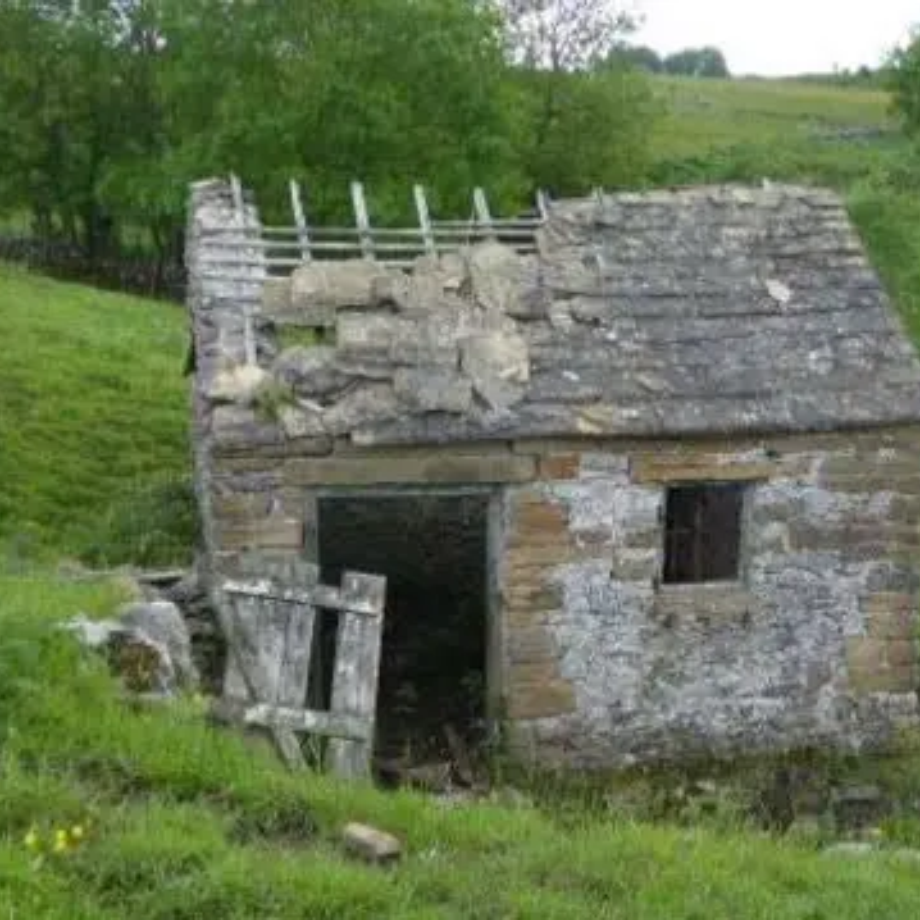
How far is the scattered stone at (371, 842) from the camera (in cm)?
717.6
